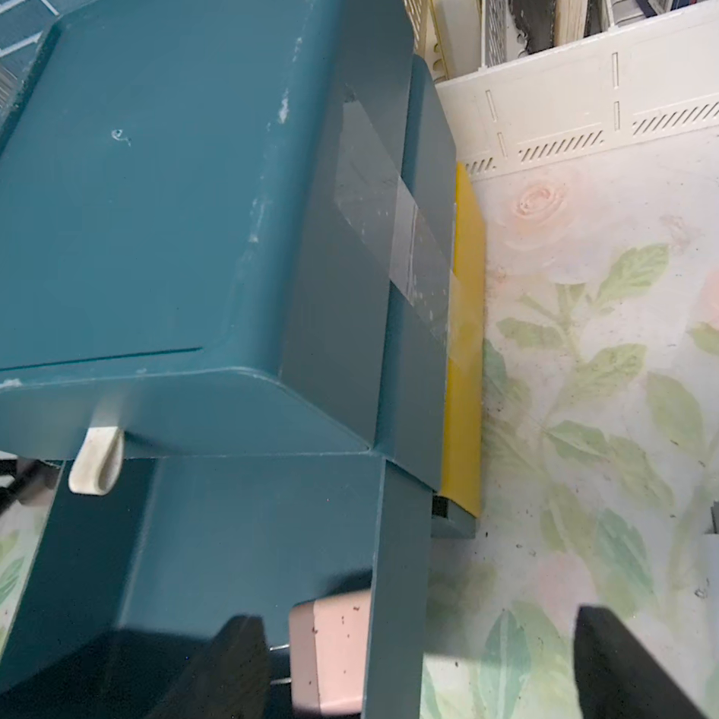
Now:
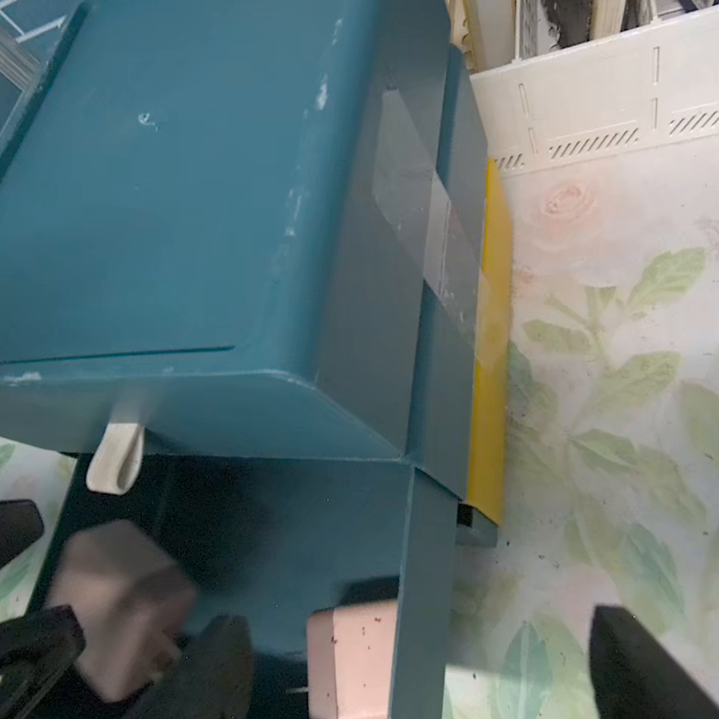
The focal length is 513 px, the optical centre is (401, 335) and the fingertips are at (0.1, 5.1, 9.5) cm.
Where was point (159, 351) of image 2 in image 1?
[132, 354]
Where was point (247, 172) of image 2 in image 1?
[214, 183]
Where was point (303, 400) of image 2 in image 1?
[270, 395]
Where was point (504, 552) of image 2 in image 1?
[482, 543]
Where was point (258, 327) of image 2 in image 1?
[224, 328]
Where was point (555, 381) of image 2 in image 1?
[529, 376]
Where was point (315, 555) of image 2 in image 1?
[295, 550]
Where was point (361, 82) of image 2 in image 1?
[322, 95]
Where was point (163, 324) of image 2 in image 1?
[135, 328]
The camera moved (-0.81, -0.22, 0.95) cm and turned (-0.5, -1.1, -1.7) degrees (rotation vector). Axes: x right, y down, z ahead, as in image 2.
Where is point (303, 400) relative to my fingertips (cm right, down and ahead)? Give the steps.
Match in image 1: (270, 395)
Lens distortion: small
Corrected for the turn = (270, 395) rotated by (0.5, 1.1, 1.7) degrees = (279, 386)
Disparity in x = 279 - 303 = -24 px
Pixels from centre = 279 - 401 = -122 px
Depth = (focal length * move right - pixels from centre * move ahead) / disparity = (513 * (-0.81) - (-122) * 0.95) / (-24) = (-415.53 - (-115.9)) / (-24) = -299.63 / (-24) = 12.5 cm
Right of the camera = (x - centre x) * depth / focal length = (303 - 401) * 12.5 / 513 = -2.4 cm
Down from the camera = (y - centre y) * depth / focal length = (400 - 335) * 12.5 / 513 = 1.6 cm
From the fingertips = (right, down, depth) - fingertips = (-2.4, 1.6, 12.5) - (0.1, 5.1, 9.5) = (-2.5, -3.5, 3.0) cm
Between the fingers? no
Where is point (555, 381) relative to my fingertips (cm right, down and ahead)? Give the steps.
Match in image 1: (529, 376)
Lens distortion: small
Corrected for the turn = (529, 376) rotated by (0.5, 1.1, 1.7) degrees = (538, 376)
Disparity in x = 538 - 555 = -17 px
Pixels from centre = 538 - 401 = 137 px
Depth = (focal length * move right - pixels from centre * move ahead) / disparity = (513 * (-0.81) - 137 * 0.95) / (-17) = (-415.53 - 130.15) / (-17) = -545.68 / (-17) = 32.1 cm
Right of the camera: about 9.6 cm
Down from the camera: about 2.6 cm
From the fingertips = (right, down, depth) - fingertips = (9.6, 2.6, 32.1) - (0.1, 5.1, 9.5) = (9.5, -2.5, 22.6) cm
Between the fingers? no
